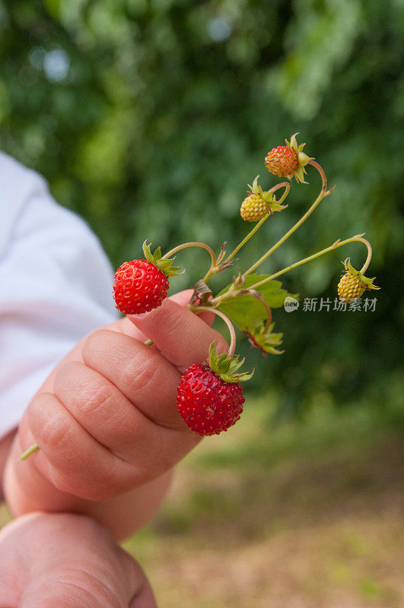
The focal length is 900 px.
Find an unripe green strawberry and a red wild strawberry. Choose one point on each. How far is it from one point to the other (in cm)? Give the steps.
Unripe green strawberry: at (259, 204), depth ≈ 19.8 cm
Red wild strawberry: at (211, 394), depth ≈ 20.2 cm
Gap in the image plane ≈ 4.4 cm
Depth gap = 20.2 - 19.8 = 0.4 cm
Straight-line distance = √(gap in the image plane² + depth gap²) = √(4.4² + 0.4²) = 4.4 cm
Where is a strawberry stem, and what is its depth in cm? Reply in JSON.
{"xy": [317, 255], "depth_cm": 19.5}
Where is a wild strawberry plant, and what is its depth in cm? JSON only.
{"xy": [237, 297], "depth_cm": 22.0}
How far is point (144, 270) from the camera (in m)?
0.203
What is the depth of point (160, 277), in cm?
20.4
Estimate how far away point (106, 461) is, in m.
0.239
